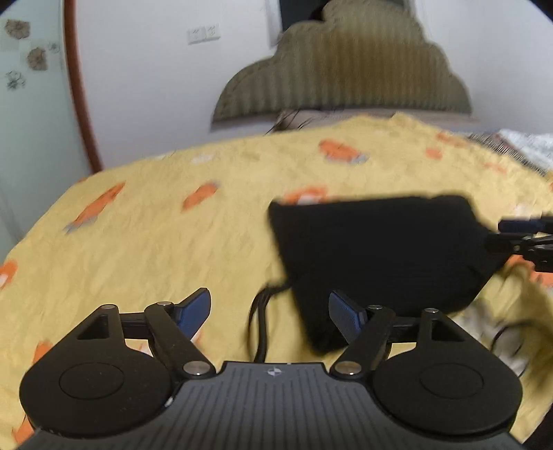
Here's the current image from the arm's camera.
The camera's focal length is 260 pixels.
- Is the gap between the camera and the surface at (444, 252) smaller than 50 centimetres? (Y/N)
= Y
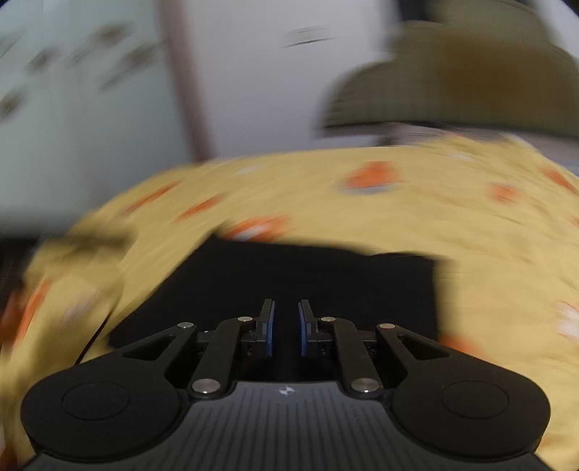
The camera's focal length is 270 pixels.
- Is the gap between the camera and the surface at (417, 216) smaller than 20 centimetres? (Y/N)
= N
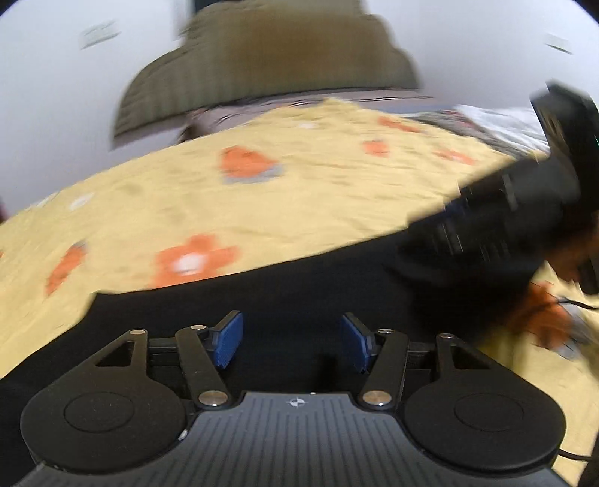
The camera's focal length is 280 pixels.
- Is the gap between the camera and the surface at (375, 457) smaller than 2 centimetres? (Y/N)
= N
